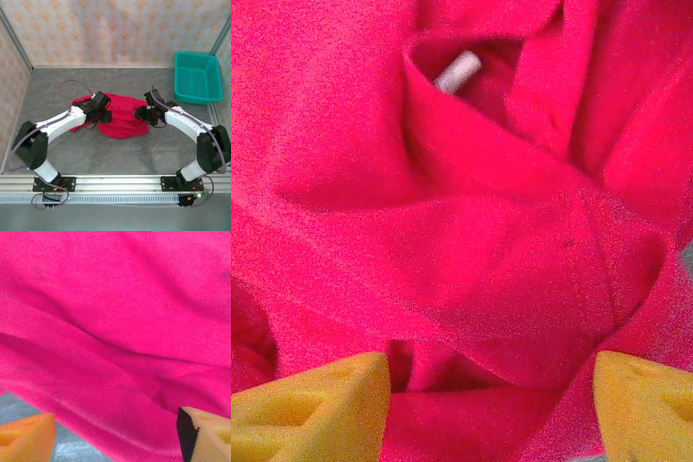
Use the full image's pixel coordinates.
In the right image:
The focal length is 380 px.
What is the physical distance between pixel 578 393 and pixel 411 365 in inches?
2.89

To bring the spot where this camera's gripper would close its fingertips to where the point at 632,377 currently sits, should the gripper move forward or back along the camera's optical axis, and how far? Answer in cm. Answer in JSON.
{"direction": "back", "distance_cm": 2.0}

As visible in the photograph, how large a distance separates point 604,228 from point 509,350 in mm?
50

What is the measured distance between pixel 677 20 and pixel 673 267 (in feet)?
0.255

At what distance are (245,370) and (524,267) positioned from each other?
0.480ft

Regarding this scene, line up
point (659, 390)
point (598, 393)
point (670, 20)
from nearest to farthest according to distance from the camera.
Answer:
point (659, 390)
point (598, 393)
point (670, 20)

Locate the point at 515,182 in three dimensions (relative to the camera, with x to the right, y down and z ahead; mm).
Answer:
(18, -16, 126)

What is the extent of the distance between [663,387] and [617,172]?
2.79 inches

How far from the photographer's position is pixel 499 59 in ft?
0.439

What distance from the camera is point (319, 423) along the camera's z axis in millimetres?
63

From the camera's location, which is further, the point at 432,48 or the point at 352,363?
the point at 432,48

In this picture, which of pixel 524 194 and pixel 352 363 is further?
pixel 524 194

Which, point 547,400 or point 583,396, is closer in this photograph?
point 583,396

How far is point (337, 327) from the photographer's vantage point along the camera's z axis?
0.532ft

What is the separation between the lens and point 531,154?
0.121 meters

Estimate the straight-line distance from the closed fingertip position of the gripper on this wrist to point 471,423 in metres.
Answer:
0.051

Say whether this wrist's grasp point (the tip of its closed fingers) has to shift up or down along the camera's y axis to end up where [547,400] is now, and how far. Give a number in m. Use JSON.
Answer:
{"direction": "down", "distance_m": 0.025}

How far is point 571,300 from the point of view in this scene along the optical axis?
109 millimetres

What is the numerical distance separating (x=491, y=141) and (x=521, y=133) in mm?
12

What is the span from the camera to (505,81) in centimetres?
13.4

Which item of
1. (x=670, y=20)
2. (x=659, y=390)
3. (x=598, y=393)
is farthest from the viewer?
(x=670, y=20)

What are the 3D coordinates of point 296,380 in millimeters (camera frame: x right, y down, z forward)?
(-33, 30, 78)

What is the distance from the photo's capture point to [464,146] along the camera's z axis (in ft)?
0.422

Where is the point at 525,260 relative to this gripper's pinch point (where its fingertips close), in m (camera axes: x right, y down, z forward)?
(0.012, -0.026, 0.018)

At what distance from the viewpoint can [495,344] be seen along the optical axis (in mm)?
122

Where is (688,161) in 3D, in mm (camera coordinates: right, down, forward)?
(70, -21, 110)

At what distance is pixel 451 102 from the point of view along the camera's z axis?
4.89 inches
